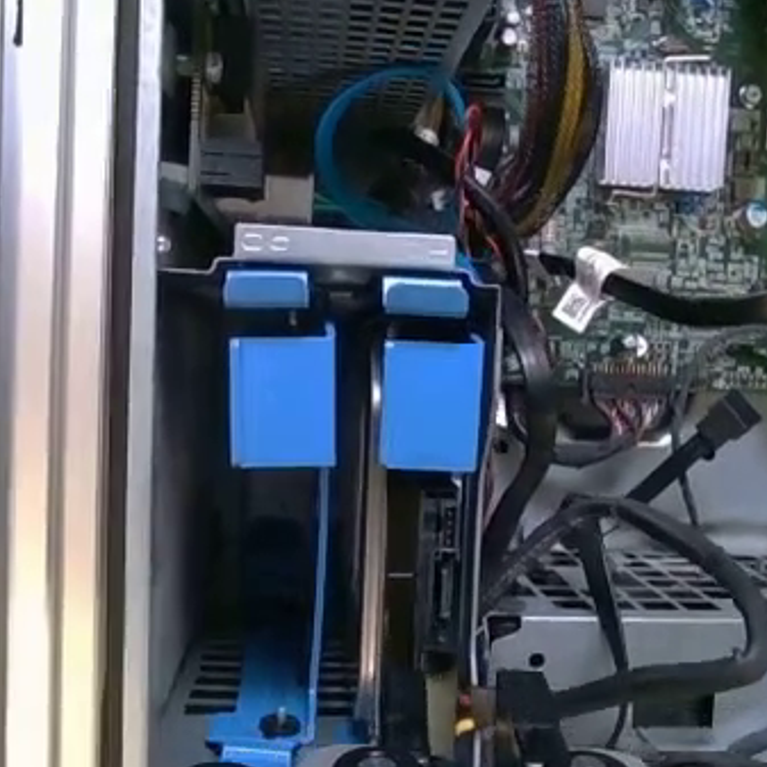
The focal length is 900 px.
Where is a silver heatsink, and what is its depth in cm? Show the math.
Position in the image: (665, 119)
Opposite edges: (661, 189), (667, 60)
Apparent size = sqrt((667 - 661)^2 + (189 - 60)^2) = 129 px
Actual size: about 4.5 cm
Distance from the camera = focal length * actual size / apparent size = 900 * 4.5 / 129 = 31.4 cm
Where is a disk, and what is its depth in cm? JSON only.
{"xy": [433, 403], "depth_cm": 18.2}
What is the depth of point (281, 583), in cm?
32.4
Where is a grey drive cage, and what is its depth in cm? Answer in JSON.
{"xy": [340, 242], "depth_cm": 17.8}
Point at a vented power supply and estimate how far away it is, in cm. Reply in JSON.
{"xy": [340, 7], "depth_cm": 19.2}
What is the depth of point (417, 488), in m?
0.189
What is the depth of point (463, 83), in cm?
30.5
